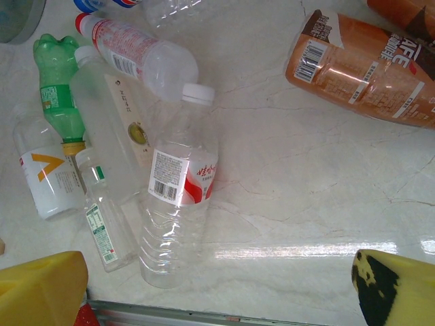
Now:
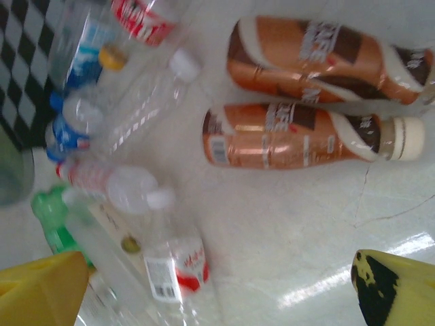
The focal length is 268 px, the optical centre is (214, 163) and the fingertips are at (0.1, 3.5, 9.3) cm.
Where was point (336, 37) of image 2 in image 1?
out of view
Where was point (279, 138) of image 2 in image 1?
[391, 72]
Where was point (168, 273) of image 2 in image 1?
[178, 173]
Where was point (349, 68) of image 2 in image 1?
out of view
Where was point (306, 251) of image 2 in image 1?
[326, 207]
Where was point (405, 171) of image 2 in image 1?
out of view
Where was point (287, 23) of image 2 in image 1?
out of view
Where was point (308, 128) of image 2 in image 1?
[427, 75]
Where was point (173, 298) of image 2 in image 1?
[172, 201]
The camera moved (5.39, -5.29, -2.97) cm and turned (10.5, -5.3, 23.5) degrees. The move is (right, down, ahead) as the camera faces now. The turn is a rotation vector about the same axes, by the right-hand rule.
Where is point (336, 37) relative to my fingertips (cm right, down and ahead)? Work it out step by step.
Match in image 1: out of view, so can't triangulate
Estimated depth ≈ 17.9 cm
Right of the camera ≈ 8.3 cm
Down from the camera ≈ -8.6 cm
Offset = (right, down, depth) - fingertips = (8.3, -8.6, 17.9) - (0.1, 3.5, 9.3) = (8.2, -12.1, 8.6) cm
Is that point where the fingertips would close? no
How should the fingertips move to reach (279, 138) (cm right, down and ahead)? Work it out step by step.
Match in image 1: (391, 72)
Lens distortion: small
With the camera's turn undone = (391, 72) rotated by (-10.5, 5.3, -23.5) degrees = (372, 53)
Shift in x = 372 - 279 = 93 px
Pixels from centre = 372 - 214 = 158 px
Depth = (focal length · move right - pixels from centre · move ahead) / shift = (268 · 5.39 - 158 · (-2.97)) / 93 = (1444.52 - (-469.26)) / 93 = 1913.78 / 93 = 20.6 cm
Right of the camera = (x - centre x) · depth / focal length = (279 - 214) · 20.6 / 268 = 5.0 cm
Down from the camera = (y - centre y) · depth / focal length = (138 - 163) · 20.6 / 268 = -1.9 cm
Offset = (right, down, depth) - fingertips = (5.0, -1.9, 20.6) - (0.1, 3.5, 9.3) = (4.9, -5.4, 11.3) cm
Is that point where the fingertips would close? no
